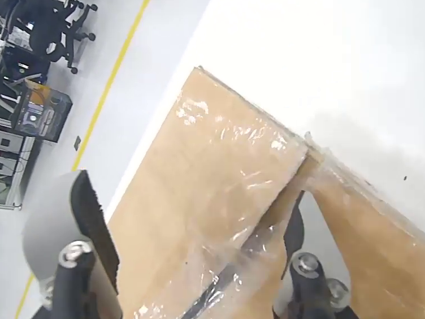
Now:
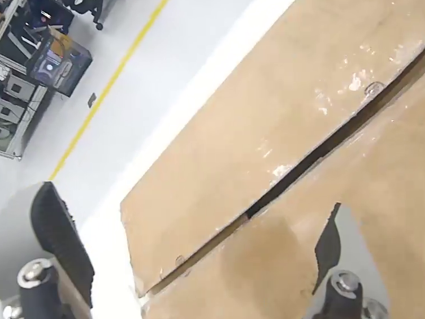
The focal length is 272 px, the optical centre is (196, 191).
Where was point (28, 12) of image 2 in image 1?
[4, 69]
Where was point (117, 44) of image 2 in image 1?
[93, 85]
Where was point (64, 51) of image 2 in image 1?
[44, 100]
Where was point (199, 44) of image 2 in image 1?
[167, 76]
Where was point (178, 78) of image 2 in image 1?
[152, 112]
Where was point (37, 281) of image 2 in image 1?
on the gripper
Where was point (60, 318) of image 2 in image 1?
on the gripper
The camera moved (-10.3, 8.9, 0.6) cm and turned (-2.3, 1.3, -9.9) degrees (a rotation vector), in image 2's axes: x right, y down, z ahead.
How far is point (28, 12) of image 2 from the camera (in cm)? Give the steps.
In image 1: (4, 69)
Lens distortion: too large to triangulate
Depth by eye ≈ 291.4 cm
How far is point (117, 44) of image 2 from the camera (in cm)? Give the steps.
In image 1: (93, 85)
Lens distortion: small
With the camera's turn undone = (93, 85) rotated by (2.3, -1.3, 9.9) degrees = (105, 54)
Disparity in x = 105 - 117 = -12 px
Pixels from centre = 105 - 196 = -91 px
Depth = (focal length * move right - pixels from centre * move ahead) / disparity = (272 * (-10.3) - (-91) * 0.6) / (-12) = (-2801.6 - (-54.6)) / (-12) = -2747 / (-12) = 228.9 cm
